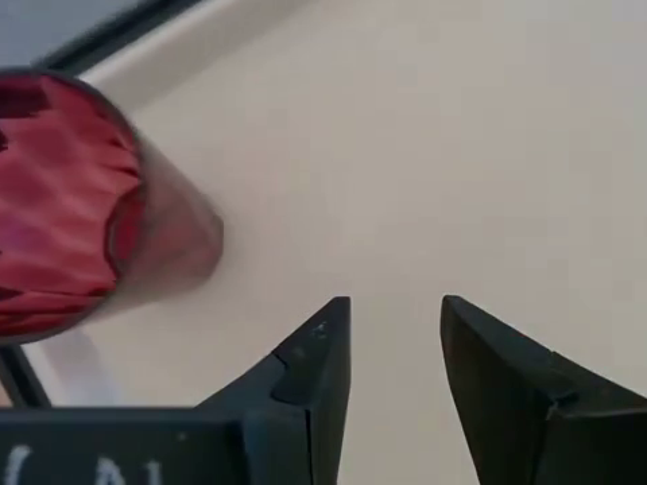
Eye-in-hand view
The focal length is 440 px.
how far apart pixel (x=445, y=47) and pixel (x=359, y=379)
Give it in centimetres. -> 19.9
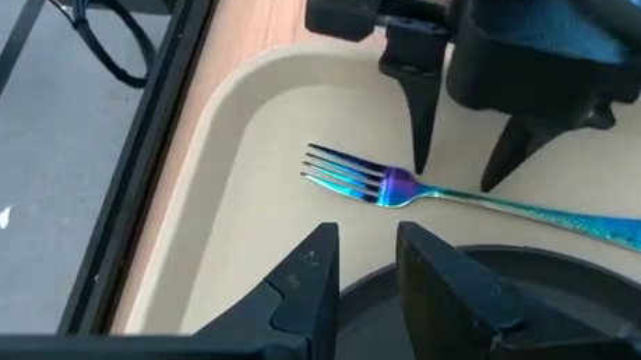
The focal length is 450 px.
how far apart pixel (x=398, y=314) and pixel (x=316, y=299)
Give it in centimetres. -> 18.6
